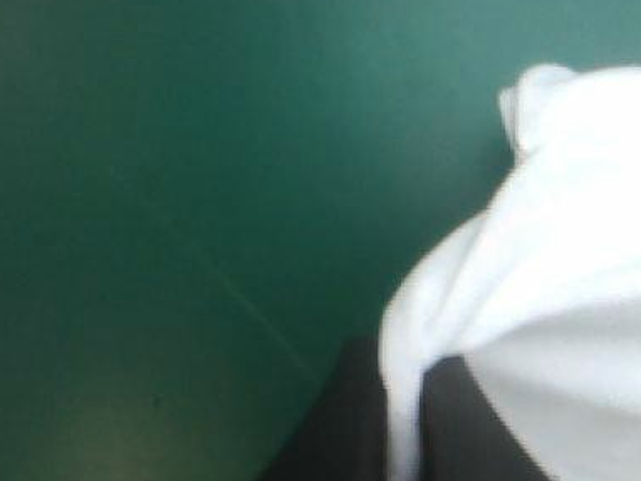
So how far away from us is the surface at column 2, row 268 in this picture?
24.1 cm
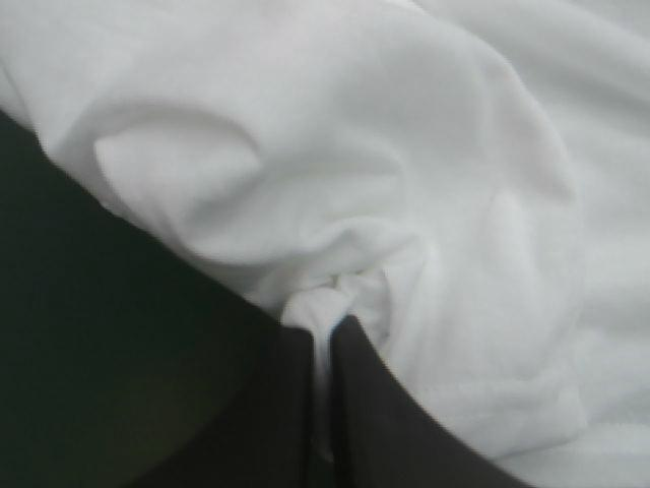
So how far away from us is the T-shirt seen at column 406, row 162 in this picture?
15.3 cm
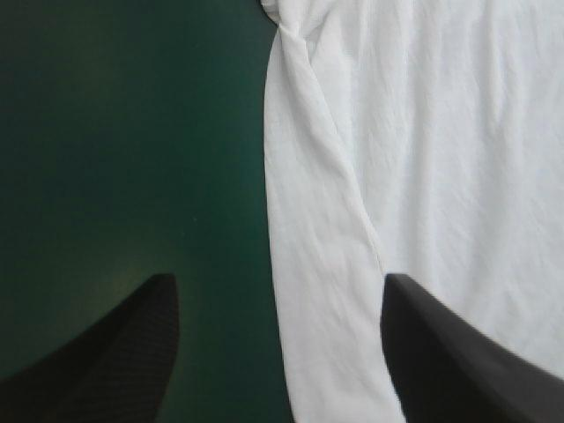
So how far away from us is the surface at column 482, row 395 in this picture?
6.6 cm
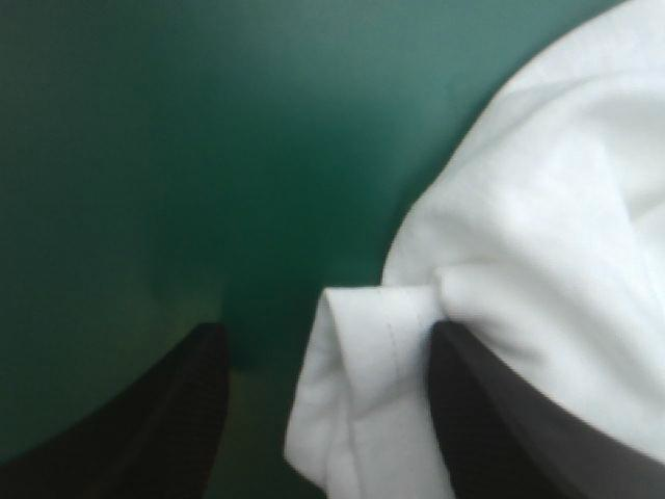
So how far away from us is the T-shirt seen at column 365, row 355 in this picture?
11.5 cm
